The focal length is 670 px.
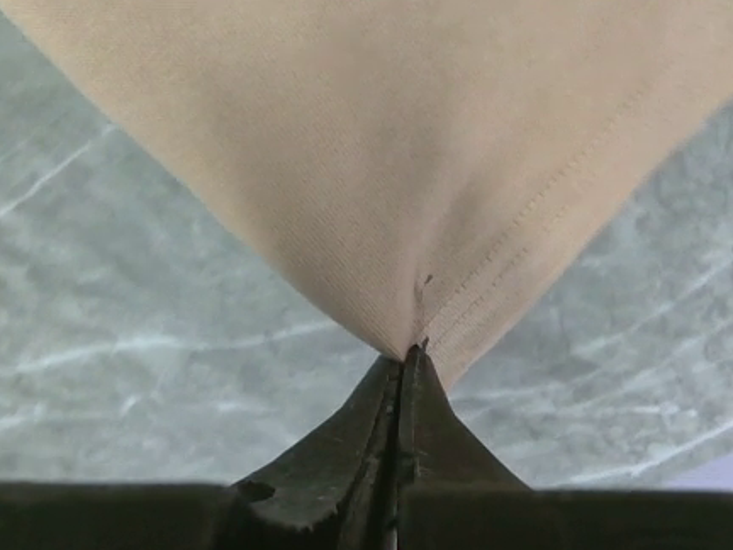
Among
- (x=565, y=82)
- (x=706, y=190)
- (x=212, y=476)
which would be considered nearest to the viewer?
(x=565, y=82)

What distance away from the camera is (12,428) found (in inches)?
8.04

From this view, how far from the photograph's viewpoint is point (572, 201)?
0.17 meters

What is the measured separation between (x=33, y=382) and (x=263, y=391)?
0.06 metres

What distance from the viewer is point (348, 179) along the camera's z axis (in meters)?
0.16

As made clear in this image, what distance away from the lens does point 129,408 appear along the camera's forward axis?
20.8cm

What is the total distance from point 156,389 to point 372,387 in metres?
0.11

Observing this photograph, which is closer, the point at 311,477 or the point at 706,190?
the point at 311,477

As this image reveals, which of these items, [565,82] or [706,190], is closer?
[565,82]

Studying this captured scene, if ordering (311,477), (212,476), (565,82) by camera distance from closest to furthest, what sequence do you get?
(311,477)
(565,82)
(212,476)

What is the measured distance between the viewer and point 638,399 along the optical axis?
270 millimetres

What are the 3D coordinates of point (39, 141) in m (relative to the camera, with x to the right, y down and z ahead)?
(-0.066, -0.027, 0.142)

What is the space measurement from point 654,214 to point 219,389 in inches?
5.61

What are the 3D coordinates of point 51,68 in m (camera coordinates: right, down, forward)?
(-0.060, -0.039, 0.132)

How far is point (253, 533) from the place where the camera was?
40mm

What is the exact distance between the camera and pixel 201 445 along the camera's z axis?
0.23m

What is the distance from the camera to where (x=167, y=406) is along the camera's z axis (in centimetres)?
21.1

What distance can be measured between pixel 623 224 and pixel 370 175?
84 millimetres

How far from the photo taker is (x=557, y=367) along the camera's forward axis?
0.24m

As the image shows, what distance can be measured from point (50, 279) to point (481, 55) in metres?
0.11

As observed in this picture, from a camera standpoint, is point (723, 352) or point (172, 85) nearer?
point (172, 85)

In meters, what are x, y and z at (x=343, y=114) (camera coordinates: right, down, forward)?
(-0.005, -0.035, 0.147)
